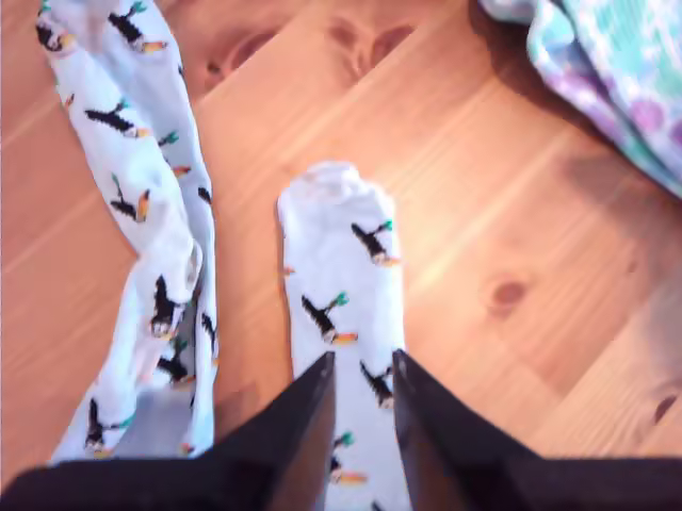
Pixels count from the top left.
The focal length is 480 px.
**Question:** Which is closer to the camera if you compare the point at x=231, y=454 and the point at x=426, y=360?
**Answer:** The point at x=231, y=454

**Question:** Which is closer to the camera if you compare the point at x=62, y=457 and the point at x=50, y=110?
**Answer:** The point at x=62, y=457

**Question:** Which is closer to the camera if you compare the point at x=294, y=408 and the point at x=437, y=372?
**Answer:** The point at x=294, y=408

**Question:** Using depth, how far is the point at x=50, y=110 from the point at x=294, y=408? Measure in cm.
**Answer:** 21 cm

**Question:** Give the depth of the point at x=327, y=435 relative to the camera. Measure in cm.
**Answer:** 12 cm

